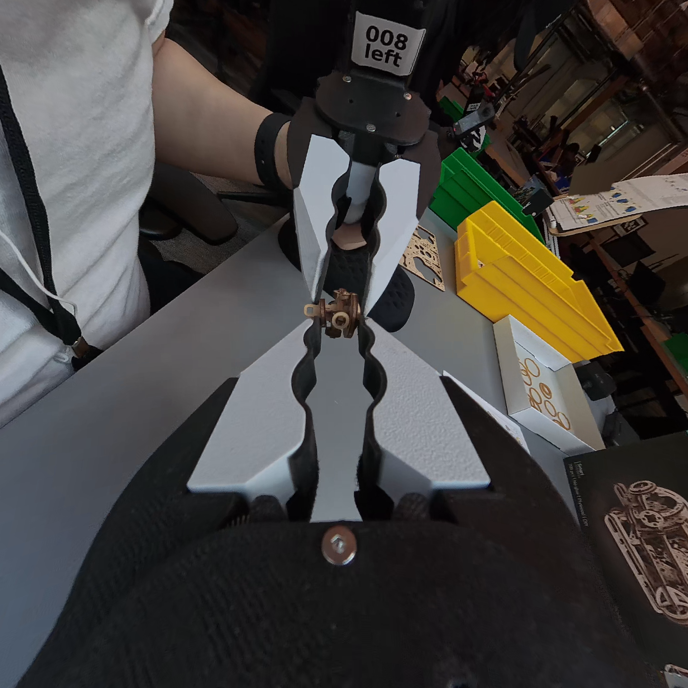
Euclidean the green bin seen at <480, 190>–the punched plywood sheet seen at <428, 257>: 25.7 centimeters
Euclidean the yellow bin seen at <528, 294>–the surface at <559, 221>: 81.1 centimeters
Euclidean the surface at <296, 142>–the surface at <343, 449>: 21.4 centimeters
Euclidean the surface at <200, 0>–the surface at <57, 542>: 328.4 centimeters
